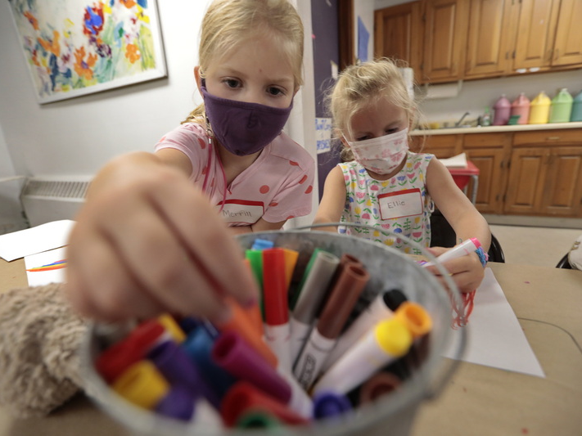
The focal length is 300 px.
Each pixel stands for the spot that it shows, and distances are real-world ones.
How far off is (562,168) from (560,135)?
0.26 metres

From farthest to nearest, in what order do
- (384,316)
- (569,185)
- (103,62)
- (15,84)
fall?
1. (569,185)
2. (15,84)
3. (103,62)
4. (384,316)

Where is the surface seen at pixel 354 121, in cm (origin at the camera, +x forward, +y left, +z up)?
(70, -15, 22)

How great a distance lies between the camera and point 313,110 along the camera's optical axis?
124 centimetres

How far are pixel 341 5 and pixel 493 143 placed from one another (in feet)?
5.46

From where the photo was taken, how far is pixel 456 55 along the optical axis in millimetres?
2588

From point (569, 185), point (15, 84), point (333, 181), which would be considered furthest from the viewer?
point (569, 185)

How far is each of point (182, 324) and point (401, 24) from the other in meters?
3.23

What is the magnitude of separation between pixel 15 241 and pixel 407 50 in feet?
10.1

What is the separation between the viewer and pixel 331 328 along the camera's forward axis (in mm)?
215

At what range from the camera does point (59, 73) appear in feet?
5.19

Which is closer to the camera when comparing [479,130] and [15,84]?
[15,84]

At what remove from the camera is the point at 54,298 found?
316 millimetres

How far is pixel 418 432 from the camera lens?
253 mm

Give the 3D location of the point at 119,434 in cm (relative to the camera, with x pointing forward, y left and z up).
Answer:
(26, 15, -19)

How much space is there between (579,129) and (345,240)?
2864mm

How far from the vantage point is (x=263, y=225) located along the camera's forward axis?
2.57 feet

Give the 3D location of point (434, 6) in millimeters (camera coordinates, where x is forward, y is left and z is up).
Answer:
(2539, -1198, 1774)

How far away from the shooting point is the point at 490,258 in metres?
0.70

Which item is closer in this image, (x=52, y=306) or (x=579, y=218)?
(x=52, y=306)

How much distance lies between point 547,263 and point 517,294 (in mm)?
1825

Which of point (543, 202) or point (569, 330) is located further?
point (543, 202)

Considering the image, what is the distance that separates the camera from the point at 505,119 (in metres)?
2.62
